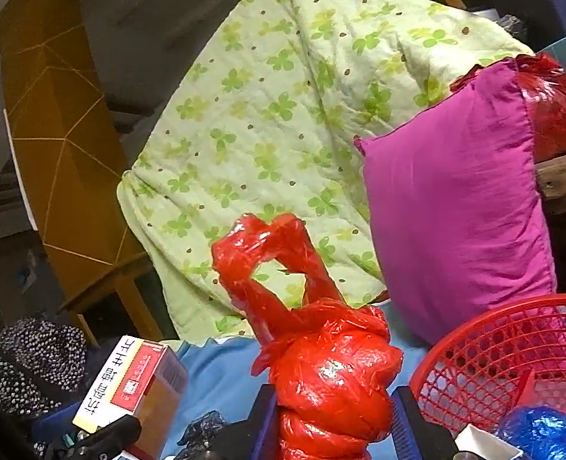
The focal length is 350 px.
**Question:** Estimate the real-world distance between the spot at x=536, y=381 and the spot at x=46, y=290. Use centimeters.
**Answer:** They're about 482.9 centimeters apart.

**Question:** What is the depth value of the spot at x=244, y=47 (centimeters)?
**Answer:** Roughly 122.4 centimeters from the viewpoint.

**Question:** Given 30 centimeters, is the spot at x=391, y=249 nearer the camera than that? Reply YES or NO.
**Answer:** NO

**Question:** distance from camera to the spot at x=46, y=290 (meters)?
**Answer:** Roughly 3.728 meters from the viewpoint.

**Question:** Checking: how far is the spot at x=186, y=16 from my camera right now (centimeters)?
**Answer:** About 285.5 centimeters from the camera.

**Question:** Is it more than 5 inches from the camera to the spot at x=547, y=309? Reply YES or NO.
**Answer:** YES

